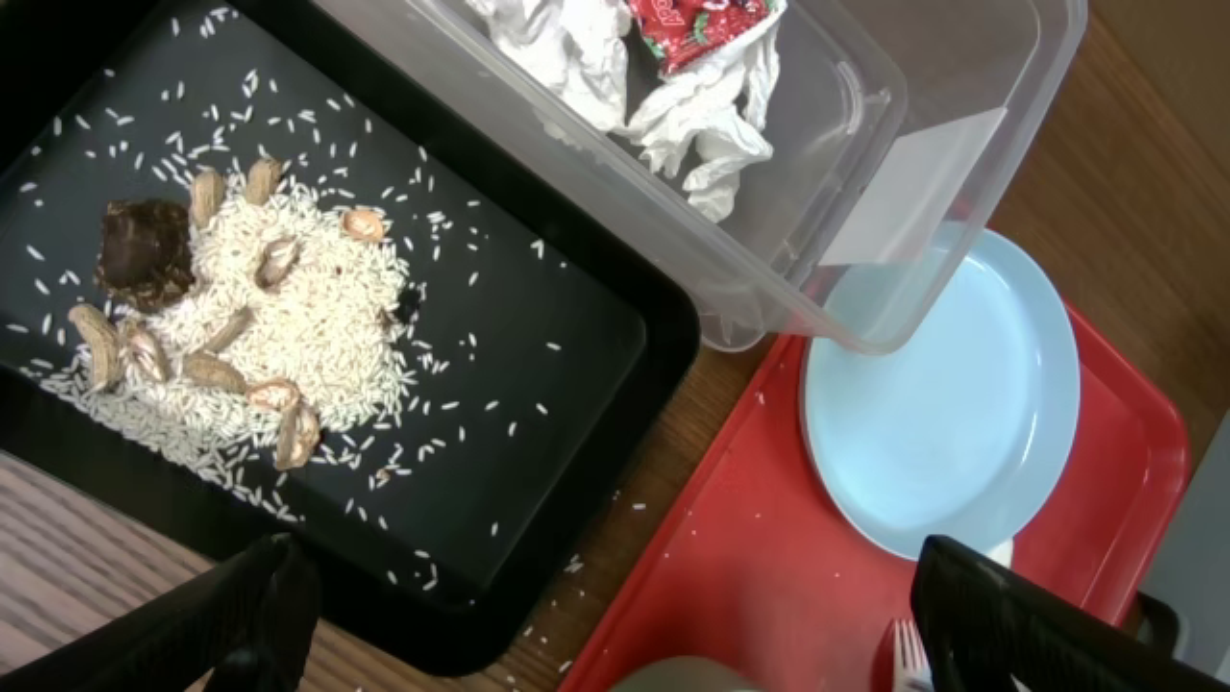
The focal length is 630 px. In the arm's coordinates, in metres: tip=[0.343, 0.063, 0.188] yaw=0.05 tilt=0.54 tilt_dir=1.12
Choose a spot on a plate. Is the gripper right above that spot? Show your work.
Plate: pixel (936, 420)
Where the gripper would land: (491, 425)
Gap right in the picture ~ 0.249 m
Gap up in the picture ~ -0.001 m
Picture right, in the arm's axes = (cos(yaw), sin(yaw)) = (cos(0.05), sin(0.05)) = (0.999, 0.050)
Picture up, in the arm's axes = (-sin(yaw), cos(yaw)) = (-0.050, 0.999)
Move = gap right * picture right + gap up * picture up = 0.249 * (0.999, 0.050) + (-0.001) * (-0.050, 0.999) = (0.249, 0.011) m
New position = tip + move = (0.343, 0.063) + (0.249, 0.011) = (0.592, 0.074) m
Distance to move = sqrt(0.249**2 + 0.011**2) = 0.249 m
Lined up (within 0.02 m)? 0.249 >= 0.02, so no
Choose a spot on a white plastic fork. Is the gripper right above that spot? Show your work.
White plastic fork: pixel (908, 662)
Where the gripper would land: (491, 425)
Gap right in the picture ~ 0.230 m
Gap up in the picture ~ -0.136 m
Picture right, in the arm's axes = (cos(yaw), sin(yaw)) = (cos(0.05), sin(0.05)) = (0.999, 0.050)
Picture up, in the arm's axes = (-sin(yaw), cos(yaw)) = (-0.050, 0.999)
Move = gap right * picture right + gap up * picture up = 0.230 * (0.999, 0.050) + (-0.136) * (-0.050, 0.999) = (0.237, -0.124) m
New position = tip + move = (0.343, 0.063) + (0.237, -0.124) = (0.580, -0.061) m
Distance to move = sqrt(0.237**2 + (-0.124)**2) = 0.267 m
Lined up (within 0.02 m)? 0.267 >= 0.02, so no
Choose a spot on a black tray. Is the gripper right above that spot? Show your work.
Black tray: pixel (587, 298)
Where the gripper would land: (491, 425)
Gap right in the picture ~ 0.043 m
Gap up in the picture ~ 0.060 m
Picture right, in the arm's axes = (cos(yaw), sin(yaw)) = (cos(0.05), sin(0.05)) = (0.999, 0.050)
Picture up, in the arm's axes = (-sin(yaw), cos(yaw)) = (-0.050, 0.999)
Move = gap right * picture right + gap up * picture up = 0.043 * (0.999, 0.050) + 0.060 * (-0.050, 0.999) = (0.040, 0.062) m
New position = tip + move = (0.343, 0.063) + (0.040, 0.062) = (0.383, 0.125) m
Distance to move = sqrt(0.040**2 + 0.062**2) = 0.074 m
Lined up (within 0.02 m)? 0.074 >= 0.02, so no
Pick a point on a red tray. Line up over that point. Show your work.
Red tray: pixel (762, 589)
Where the gripper would land: (491, 425)
Gap right in the picture ~ 0.141 m
Gap up in the picture ~ -0.088 m
Picture right, in the arm's axes = (cos(yaw), sin(yaw)) = (cos(0.05), sin(0.05)) = (0.999, 0.050)
Picture up, in the arm's axes = (-sin(yaw), cos(yaw)) = (-0.050, 0.999)
Move = gap right * picture right + gap up * picture up = 0.141 * (0.999, 0.050) + (-0.088) * (-0.050, 0.999) = (0.145, -0.081) m
New position = tip + move = (0.343, 0.063) + (0.145, -0.081) = (0.488, -0.018) m
Distance to move = sqrt(0.145**2 + (-0.081)**2) = 0.166 m
Lined up before the move (within 0.02 m)? 0.166 >= 0.02, so no
